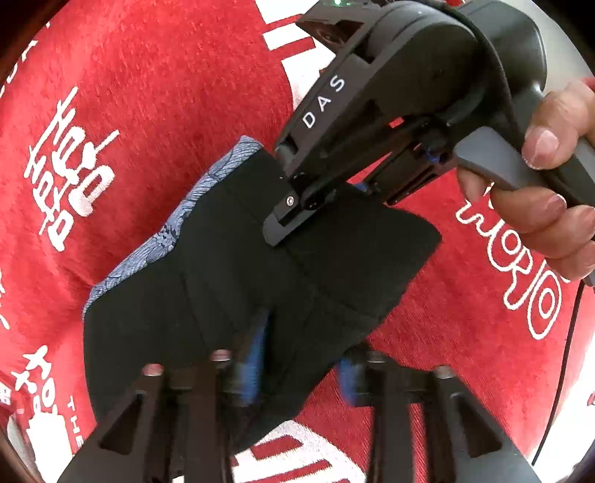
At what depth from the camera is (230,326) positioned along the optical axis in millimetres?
113

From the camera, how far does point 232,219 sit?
14.1 centimetres

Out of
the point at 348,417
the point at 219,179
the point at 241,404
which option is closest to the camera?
the point at 241,404

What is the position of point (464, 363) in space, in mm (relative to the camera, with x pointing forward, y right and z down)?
(124, 125, 84)

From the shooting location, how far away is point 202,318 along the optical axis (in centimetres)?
12.0

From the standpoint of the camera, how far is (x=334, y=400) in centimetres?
13.5

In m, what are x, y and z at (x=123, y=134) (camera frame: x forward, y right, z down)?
(0.150, -0.171, -0.116)

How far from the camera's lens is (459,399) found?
4.8 centimetres

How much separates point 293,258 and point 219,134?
180 mm

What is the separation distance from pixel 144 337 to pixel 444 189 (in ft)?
0.990

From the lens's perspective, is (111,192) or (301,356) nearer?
(301,356)

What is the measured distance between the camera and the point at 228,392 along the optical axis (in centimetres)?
6.0

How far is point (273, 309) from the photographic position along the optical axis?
10.7 centimetres

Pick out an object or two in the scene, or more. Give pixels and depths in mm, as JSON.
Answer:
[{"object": "pants", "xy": [238, 282], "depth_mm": 120}, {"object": "red cloth", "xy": [148, 93], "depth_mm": 138}]

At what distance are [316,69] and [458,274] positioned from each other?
0.857ft

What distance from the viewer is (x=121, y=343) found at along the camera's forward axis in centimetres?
12.1

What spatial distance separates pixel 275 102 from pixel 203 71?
0.090 metres

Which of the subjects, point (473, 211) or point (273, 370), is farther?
point (473, 211)
